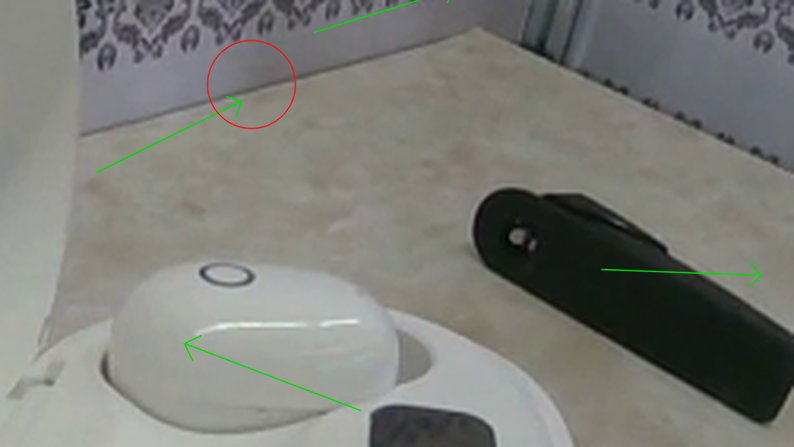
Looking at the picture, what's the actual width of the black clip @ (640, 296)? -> 4.7 centimeters.
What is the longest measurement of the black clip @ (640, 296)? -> 15.5 centimeters.
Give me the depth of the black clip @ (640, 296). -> 54.8 centimeters.
